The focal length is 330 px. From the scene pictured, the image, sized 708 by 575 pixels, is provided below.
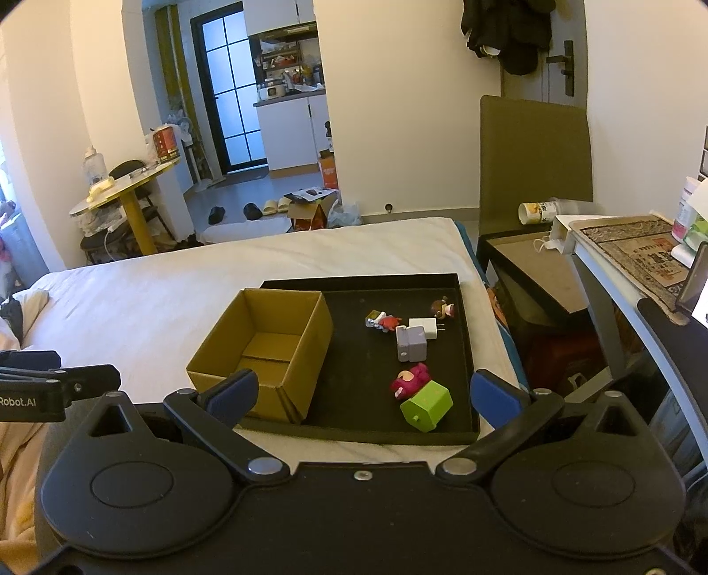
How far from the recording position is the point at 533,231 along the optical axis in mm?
784

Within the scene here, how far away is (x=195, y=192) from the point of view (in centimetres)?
278.8

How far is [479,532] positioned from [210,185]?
11.335 ft

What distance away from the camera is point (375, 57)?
128.2cm

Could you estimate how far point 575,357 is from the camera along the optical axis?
64.6cm

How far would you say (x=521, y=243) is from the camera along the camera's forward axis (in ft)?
2.453

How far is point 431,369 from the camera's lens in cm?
47.1

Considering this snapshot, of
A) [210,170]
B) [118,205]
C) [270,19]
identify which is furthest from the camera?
[210,170]

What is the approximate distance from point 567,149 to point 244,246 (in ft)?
3.183

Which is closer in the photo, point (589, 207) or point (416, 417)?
point (416, 417)

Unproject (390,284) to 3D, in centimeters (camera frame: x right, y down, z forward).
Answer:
(5.1, -1.2, 63.3)

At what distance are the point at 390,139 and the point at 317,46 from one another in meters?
1.772

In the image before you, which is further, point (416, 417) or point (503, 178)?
point (503, 178)

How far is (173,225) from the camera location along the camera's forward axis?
1.769m

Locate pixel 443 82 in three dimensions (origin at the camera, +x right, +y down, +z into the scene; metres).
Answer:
(0.384, -1.011, 1.343)

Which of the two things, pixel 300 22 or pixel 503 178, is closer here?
pixel 503 178

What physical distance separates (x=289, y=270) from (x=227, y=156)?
297.8 centimetres

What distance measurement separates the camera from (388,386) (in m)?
0.457

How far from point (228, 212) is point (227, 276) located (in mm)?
1714

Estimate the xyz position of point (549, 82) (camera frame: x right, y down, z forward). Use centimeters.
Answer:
(68.3, -76.8, 90.2)

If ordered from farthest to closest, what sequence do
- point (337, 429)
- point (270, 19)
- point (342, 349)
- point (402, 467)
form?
point (270, 19) > point (342, 349) > point (337, 429) > point (402, 467)

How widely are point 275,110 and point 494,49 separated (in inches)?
78.17

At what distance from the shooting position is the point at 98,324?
2.178ft
